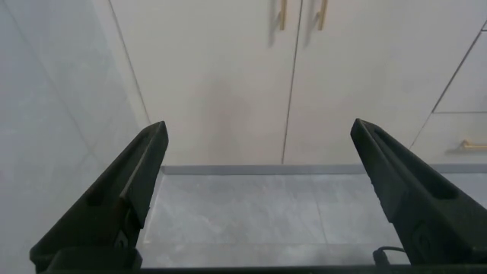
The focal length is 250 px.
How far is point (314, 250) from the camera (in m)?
0.717
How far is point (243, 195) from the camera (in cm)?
83.7
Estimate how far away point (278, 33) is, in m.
0.526
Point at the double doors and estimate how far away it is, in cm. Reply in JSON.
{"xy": [227, 84], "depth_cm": 60.9}
